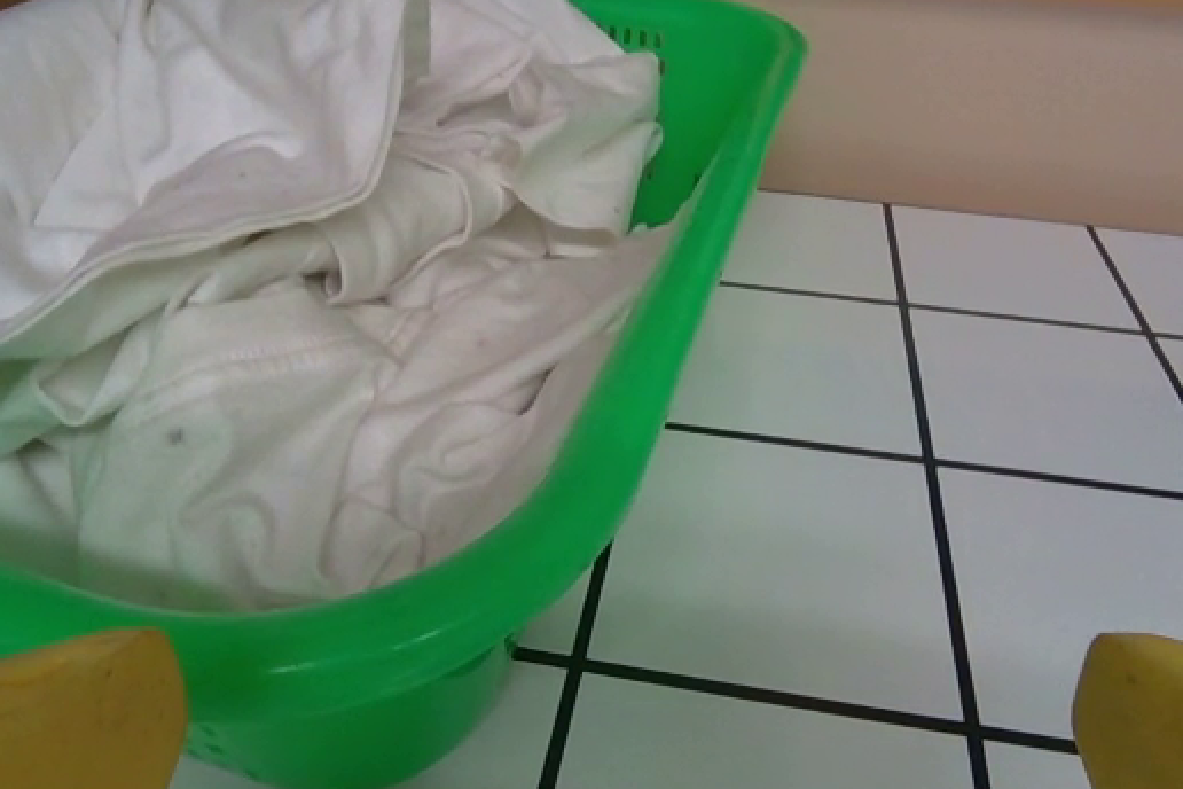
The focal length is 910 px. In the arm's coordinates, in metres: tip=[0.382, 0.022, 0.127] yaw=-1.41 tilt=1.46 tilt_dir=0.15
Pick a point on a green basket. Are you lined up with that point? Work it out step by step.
Green basket: pixel (345, 675)
Spot straight below the gripper: below the picture
Offset right in the picture ≈ -0.038 m
Offset up in the picture ≈ 0.018 m
Picture right, in the arm's axes = (cos(yaw), sin(yaw)) = (cos(-1.41), sin(-1.41)) = (0.160, -0.987)
Picture up, in the arm's axes = (-sin(yaw), cos(yaw)) = (0.987, 0.160)
Move = offset right * picture right + offset up * picture up = -0.038 * (0.160, -0.987) + 0.018 * (0.987, 0.160) = (0.012, 0.040) m
Goal = tip + move = (0.382, 0.022) + (0.012, 0.040) = (0.394, 0.062) m
Length of the move = sqrt(0.012^2 + 0.040^2) = 0.042 m
Lined up (within 0.02 m)? 0.042 >= 0.02, so no
